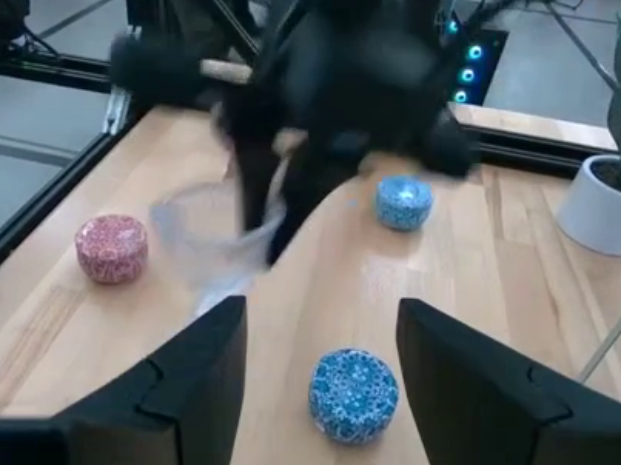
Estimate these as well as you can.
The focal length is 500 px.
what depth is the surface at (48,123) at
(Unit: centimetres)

Seen from the camera, the surface at (48,123) lies at a depth of 218.7 cm.

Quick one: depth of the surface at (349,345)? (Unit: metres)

The surface at (349,345) lies at roughly 0.425 m from the camera.

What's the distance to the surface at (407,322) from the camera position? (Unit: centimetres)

In this image, the depth of the surface at (407,322) is roughly 10.0 cm.

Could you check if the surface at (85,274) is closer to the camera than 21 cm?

no

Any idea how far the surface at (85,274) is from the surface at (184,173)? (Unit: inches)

The segment joining the surface at (85,274) and the surface at (184,173) has a length of 7.5 in.

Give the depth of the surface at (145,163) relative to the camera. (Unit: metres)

From the viewpoint of this photo, the surface at (145,163) is 0.599 m away.

